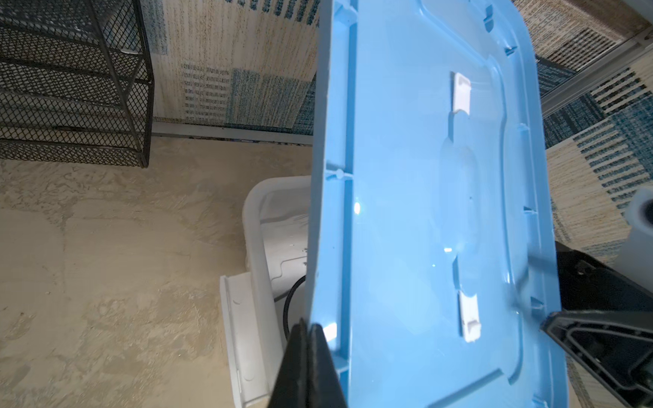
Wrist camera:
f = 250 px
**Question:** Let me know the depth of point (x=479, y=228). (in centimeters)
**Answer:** 18.6

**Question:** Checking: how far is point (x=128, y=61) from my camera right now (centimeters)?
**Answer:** 27.7

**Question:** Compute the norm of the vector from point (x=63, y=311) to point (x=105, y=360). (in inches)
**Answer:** 2.7

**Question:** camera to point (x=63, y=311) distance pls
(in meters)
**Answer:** 0.257

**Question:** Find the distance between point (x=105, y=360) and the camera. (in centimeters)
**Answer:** 25.9

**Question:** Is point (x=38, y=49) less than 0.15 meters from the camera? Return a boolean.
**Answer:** False

